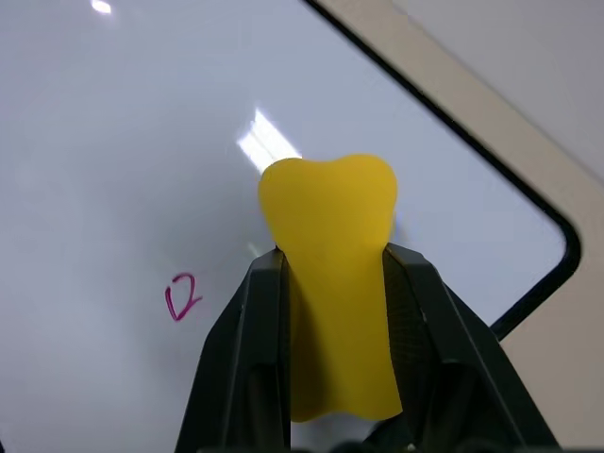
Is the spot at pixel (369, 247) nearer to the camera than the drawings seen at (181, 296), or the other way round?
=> spot at pixel (369, 247)
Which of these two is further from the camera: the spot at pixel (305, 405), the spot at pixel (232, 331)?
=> spot at pixel (305, 405)
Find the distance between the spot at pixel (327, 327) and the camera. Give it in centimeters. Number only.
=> 9.1
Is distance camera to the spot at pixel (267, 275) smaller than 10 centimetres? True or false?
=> true
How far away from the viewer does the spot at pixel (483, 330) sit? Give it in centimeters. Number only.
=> 6.6
